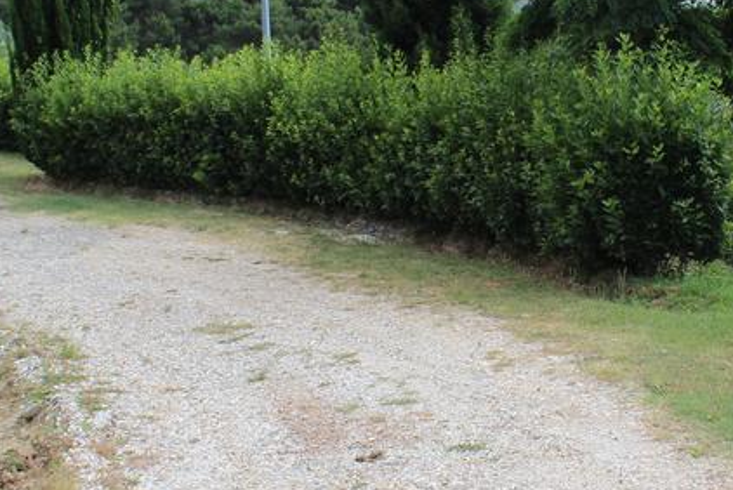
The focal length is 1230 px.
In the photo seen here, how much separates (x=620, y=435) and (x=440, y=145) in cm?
606

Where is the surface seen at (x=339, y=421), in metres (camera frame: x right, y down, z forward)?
(-0.14, 0.97, 6.98)

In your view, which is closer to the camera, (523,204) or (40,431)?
(40,431)

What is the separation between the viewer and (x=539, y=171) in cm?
1074

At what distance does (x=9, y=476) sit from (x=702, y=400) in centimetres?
371

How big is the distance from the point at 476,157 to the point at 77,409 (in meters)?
5.24

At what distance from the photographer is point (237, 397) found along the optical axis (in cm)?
763

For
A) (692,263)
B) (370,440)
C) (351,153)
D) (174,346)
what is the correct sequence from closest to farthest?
(370,440), (174,346), (692,263), (351,153)

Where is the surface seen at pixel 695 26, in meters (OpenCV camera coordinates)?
(3.90, -2.58, 14.21)

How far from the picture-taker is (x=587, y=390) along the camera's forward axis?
7.20 m

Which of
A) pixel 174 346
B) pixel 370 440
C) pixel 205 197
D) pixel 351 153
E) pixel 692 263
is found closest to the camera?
pixel 370 440

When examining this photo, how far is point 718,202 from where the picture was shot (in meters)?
9.99

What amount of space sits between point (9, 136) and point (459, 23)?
36.8 ft

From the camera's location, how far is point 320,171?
1423 cm

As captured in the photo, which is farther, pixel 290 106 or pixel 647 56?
pixel 290 106

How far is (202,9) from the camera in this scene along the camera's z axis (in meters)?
45.4

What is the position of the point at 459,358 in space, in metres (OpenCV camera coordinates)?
(0.62, 0.74, 8.16)

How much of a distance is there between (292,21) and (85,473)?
4043cm

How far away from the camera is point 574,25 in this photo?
14160mm

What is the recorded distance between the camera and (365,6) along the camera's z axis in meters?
21.0

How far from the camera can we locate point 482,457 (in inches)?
244

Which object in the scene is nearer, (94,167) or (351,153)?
(351,153)

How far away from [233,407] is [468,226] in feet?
17.4
